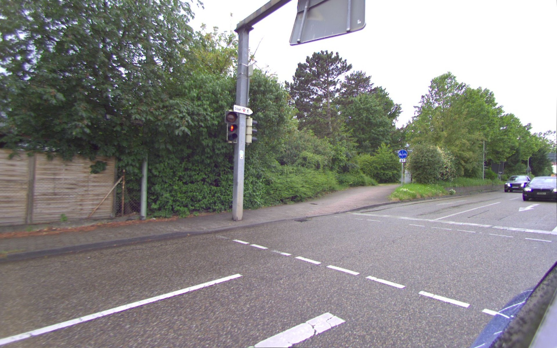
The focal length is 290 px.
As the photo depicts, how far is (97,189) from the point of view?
320 inches

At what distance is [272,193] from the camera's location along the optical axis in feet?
43.2

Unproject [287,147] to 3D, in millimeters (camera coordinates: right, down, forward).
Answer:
(870, -1506, 19654)

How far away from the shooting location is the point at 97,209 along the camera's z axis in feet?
26.6

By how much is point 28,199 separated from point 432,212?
13.1 meters

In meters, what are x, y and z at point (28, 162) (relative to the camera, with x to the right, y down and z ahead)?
(-6.11, -0.19, 7.15)

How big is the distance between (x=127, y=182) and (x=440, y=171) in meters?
22.8

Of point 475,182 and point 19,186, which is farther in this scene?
point 475,182

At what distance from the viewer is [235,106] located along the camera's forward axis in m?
9.03

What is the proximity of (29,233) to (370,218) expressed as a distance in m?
9.50

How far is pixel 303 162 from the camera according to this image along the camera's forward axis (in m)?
18.0

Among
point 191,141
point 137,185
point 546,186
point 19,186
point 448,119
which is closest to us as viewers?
point 19,186

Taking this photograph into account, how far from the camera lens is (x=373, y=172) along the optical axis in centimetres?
3727

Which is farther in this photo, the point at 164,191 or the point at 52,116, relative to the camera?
the point at 164,191

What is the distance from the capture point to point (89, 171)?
26.3 feet

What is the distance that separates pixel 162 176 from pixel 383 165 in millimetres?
33375

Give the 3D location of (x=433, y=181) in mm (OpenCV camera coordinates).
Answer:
(12757, 816, 23155)

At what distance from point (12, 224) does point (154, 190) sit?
10.9ft

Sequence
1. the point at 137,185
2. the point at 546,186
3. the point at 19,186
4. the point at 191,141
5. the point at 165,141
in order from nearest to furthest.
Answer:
the point at 19,186 → the point at 137,185 → the point at 165,141 → the point at 191,141 → the point at 546,186

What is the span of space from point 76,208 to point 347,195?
14705mm

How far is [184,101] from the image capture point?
8.02 meters

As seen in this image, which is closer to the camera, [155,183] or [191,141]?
[155,183]

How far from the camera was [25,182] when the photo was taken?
23.4 ft
